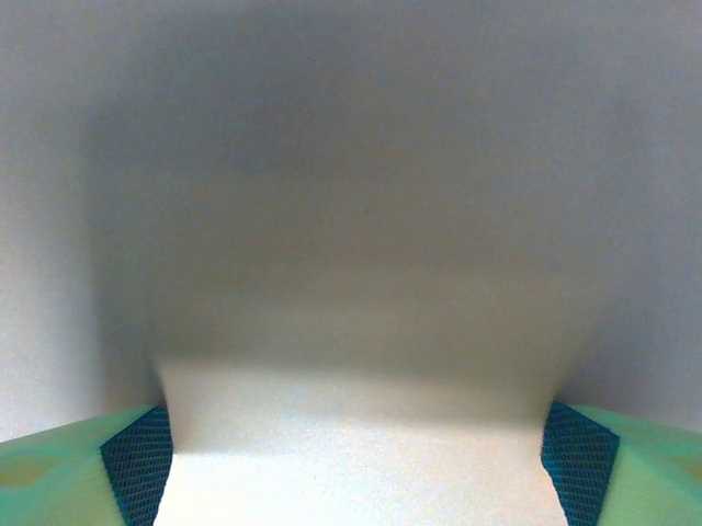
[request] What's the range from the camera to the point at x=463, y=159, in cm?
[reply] 7.6 centimetres
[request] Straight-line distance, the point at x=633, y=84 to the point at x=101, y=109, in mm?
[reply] 92 millimetres
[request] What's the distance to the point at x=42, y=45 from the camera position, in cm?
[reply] 7.2 centimetres
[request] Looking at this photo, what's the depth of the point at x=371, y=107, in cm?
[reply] 7.4 centimetres
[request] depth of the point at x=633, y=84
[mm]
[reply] 72 millimetres
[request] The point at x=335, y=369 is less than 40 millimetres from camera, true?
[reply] no
